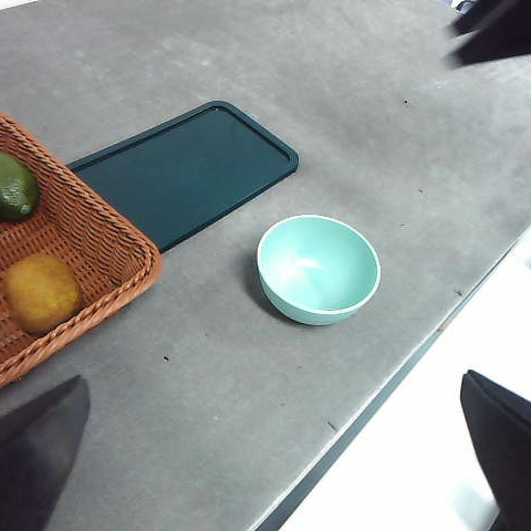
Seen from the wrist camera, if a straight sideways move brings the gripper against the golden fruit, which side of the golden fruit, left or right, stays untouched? left
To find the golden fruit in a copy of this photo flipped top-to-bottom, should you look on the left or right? left
